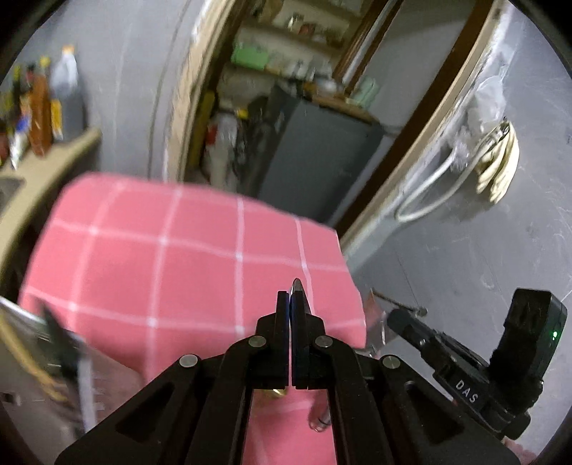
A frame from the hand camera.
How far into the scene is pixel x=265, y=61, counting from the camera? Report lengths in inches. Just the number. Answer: 43.1
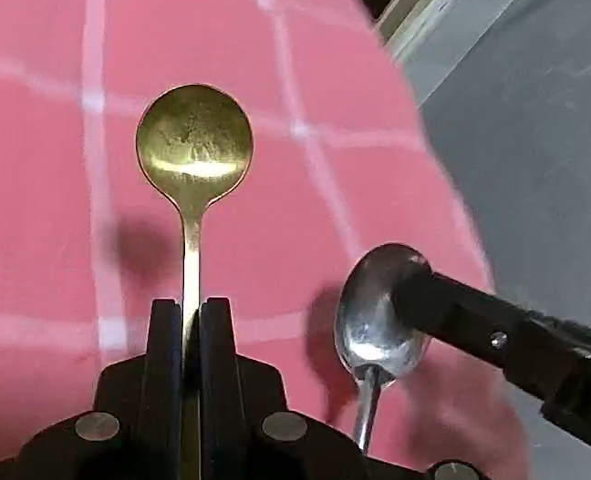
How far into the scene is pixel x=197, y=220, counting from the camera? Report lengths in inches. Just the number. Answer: 5.0
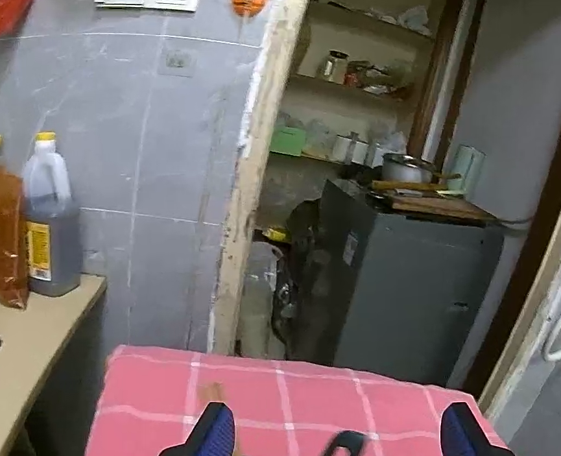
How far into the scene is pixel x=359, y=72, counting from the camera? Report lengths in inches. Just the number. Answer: 71.4
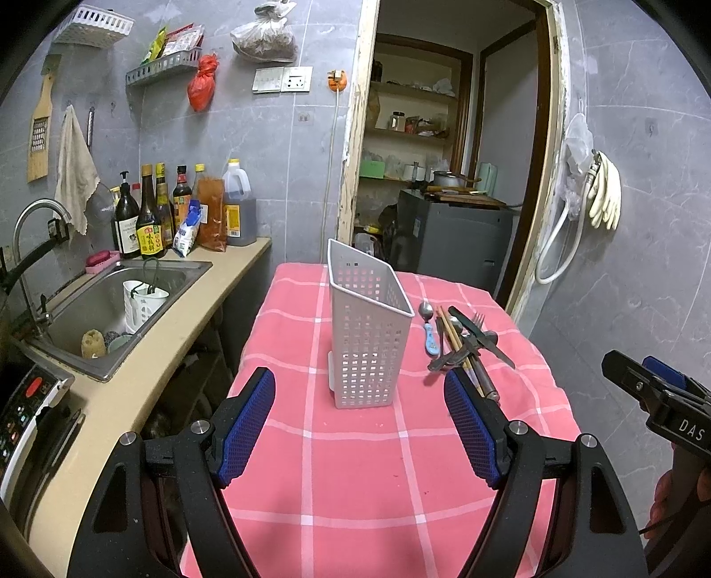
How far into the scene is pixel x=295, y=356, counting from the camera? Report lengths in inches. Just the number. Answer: 14.0
